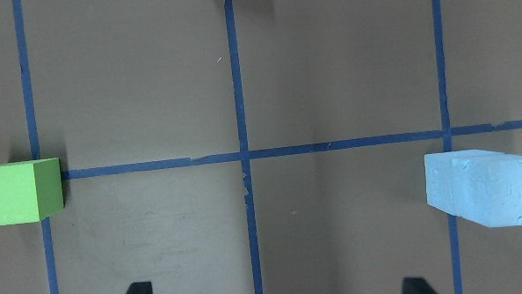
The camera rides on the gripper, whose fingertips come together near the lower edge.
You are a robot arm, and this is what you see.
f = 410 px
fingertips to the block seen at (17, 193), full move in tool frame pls Move the gripper 245mm left, 23mm down and 252mm forward.
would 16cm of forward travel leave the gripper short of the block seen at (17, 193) Yes
